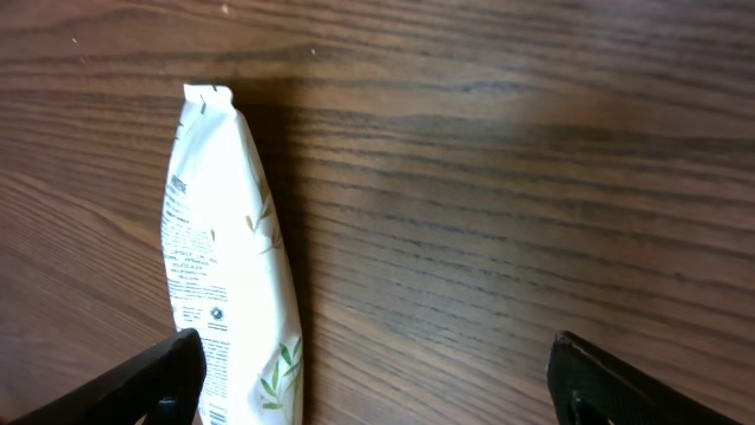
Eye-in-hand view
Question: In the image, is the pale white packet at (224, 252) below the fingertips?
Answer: No.

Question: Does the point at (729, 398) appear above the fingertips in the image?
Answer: No.

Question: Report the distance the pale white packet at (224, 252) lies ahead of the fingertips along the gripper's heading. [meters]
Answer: 0.074m.

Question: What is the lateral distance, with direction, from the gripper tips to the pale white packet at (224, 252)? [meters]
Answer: Left by 0.067m.

